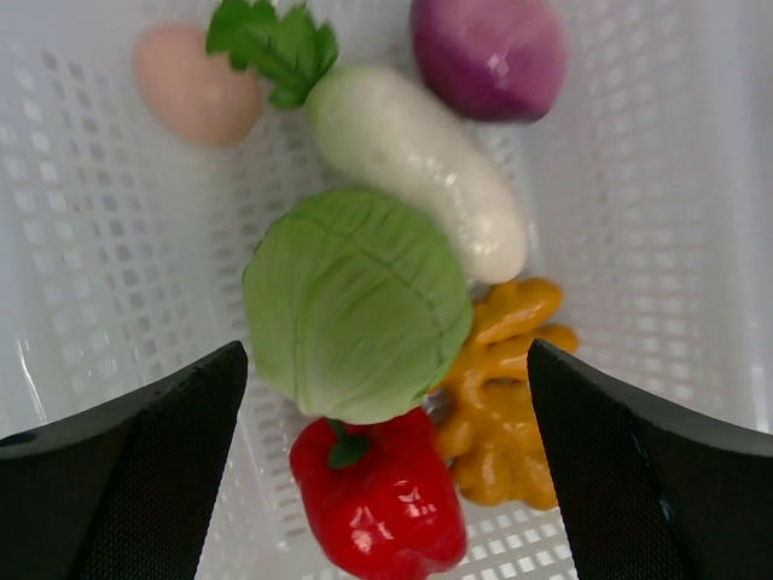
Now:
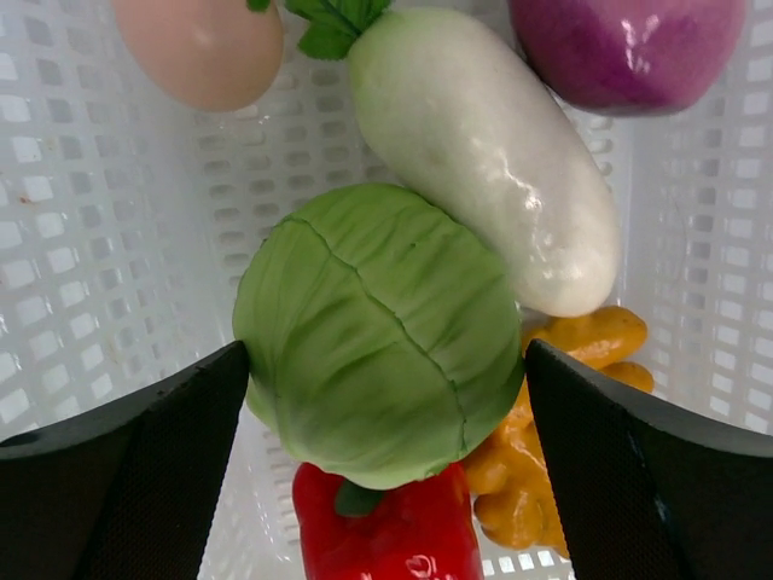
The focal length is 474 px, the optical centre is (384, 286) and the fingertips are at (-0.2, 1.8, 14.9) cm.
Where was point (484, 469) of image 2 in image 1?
[453, 429]
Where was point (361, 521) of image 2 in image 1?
[352, 467]
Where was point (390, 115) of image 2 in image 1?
[343, 130]
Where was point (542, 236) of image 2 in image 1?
[464, 210]
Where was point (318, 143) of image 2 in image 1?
[286, 173]
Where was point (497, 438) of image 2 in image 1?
[458, 398]
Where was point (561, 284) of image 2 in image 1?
[487, 253]
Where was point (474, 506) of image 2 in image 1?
[449, 471]
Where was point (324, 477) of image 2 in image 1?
[318, 443]
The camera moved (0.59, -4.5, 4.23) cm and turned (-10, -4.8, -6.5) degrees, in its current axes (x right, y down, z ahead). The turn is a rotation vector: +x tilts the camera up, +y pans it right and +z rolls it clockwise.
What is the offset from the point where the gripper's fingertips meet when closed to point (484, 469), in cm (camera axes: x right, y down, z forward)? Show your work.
Match in image 1: (453, 429)
Lens distortion: small
Corrected for the turn = (453, 429) rotated by (10, 4.8, 6.5) degrees = (479, 353)
Shift in y = 353 - 469 = -116 px
Pixels from centre = 353 - 286 = 67 px
Depth = (focal length * move down - pixels from centre * move ahead) / shift = (474 * (-4.5) - 67 * 4.23) / (-116) = (-2133 - 283.41) / (-116) = -2416.41 / (-116) = 20.8 cm
Right of the camera = (x - centre x) * depth / focal length = (484 - 384) * 20.8 / 474 = 4.4 cm
Down from the camera = (y - centre y) * depth / focal length = (469 - 286) * 20.8 / 474 = 8.0 cm
From the fingertips = (right, down, depth) - fingertips = (4.4, 8.0, 20.8) - (-0.2, 1.8, 14.9) = (4.6, 6.2, 5.9) cm
Would closing now pinch that exact spot? no
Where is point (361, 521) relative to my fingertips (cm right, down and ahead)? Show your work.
Match in image 1: (352, 467)
Lens distortion: small
Corrected for the turn = (352, 467) rotated by (10, 4.8, 6.5) degrees = (378, 375)
Shift in y = 375 - 521 = -146 px
Pixels from centre = 375 - 286 = 89 px
Depth = (focal length * move down - pixels from centre * move ahead) / shift = (474 * (-4.5) - 89 * 4.23) / (-146) = (-2133 - 376.47) / (-146) = -2509.47 / (-146) = 17.2 cm
Right of the camera = (x - centre x) * depth / focal length = (361 - 384) * 17.2 / 474 = -0.8 cm
Down from the camera = (y - centre y) * depth / focal length = (521 - 286) * 17.2 / 474 = 8.5 cm
From the fingertips = (right, down, depth) - fingertips = (-0.8, 8.5, 17.2) - (-0.2, 1.8, 14.9) = (-0.6, 6.7, 2.3) cm
Would closing now pinch that exact spot? no
